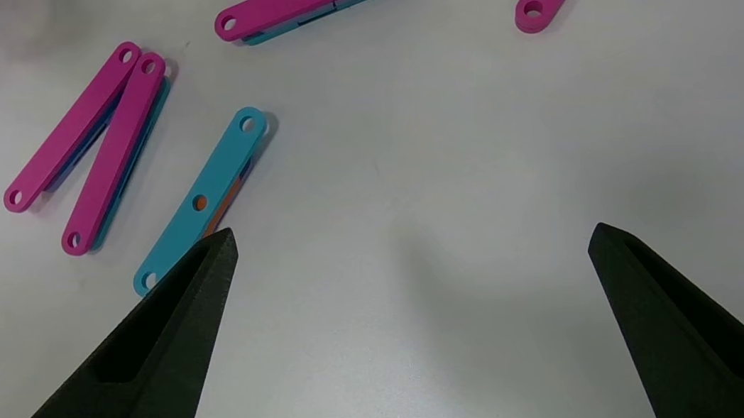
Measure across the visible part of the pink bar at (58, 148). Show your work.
Actual size ≈ 12.8 cm
Edges: (10, 210), (137, 46)
Size in the image = √((137 − 10)² + (210 − 46)²) = 207 px
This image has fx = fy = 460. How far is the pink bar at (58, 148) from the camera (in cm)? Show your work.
Distance from the camera = focal length × actual size ÷ size in the image = 460 × 12.8 ÷ 207 = 28.4 cm
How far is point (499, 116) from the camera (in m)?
0.229
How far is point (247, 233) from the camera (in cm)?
25.2
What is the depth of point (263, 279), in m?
0.245
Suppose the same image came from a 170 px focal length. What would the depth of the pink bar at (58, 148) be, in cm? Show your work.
Distance from the camera = focal length × actual size ÷ size in the image = 170 × 12.8 ÷ 207 = 10.5 cm
